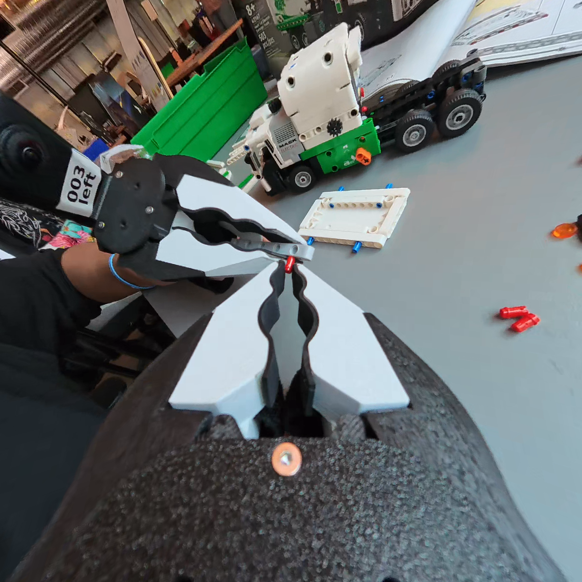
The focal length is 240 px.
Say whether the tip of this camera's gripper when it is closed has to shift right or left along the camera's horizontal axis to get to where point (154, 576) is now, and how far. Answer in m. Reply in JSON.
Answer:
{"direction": "left", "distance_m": 0.020}

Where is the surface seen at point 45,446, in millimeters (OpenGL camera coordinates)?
(-201, -127, -200)

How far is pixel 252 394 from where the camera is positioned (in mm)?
68

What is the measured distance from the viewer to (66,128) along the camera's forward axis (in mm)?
2341

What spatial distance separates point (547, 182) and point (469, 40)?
0.658 ft

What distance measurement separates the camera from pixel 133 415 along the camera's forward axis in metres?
0.061

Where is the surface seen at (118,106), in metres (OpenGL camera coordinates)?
(-0.796, 0.853, -1.127)

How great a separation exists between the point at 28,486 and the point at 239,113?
2.090 ft

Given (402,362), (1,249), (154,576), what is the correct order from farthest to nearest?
(1,249), (402,362), (154,576)

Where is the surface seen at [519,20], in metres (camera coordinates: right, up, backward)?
(0.208, 0.246, -0.222)

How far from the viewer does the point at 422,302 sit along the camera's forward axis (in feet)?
0.492

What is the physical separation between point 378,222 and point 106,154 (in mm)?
603

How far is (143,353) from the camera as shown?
2.086 feet

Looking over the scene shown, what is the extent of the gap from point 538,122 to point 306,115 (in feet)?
0.557

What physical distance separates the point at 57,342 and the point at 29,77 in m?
6.726

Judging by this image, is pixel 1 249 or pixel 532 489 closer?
pixel 532 489

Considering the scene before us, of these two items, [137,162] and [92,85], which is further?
[92,85]

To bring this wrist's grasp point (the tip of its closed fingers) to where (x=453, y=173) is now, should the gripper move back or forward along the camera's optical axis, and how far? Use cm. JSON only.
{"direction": "forward", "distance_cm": 3.7}

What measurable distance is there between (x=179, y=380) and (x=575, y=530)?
142 millimetres

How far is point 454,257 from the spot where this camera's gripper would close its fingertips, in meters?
0.105

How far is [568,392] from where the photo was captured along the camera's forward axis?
10.1cm

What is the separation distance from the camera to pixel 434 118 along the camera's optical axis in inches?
8.13

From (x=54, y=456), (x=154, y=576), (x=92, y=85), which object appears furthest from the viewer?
(x=92, y=85)

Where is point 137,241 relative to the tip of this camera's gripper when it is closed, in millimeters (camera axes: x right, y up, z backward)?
(-107, 20, -20)

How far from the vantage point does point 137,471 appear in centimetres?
4.8

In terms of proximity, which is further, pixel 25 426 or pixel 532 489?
pixel 25 426

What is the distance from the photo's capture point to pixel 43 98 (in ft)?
14.095
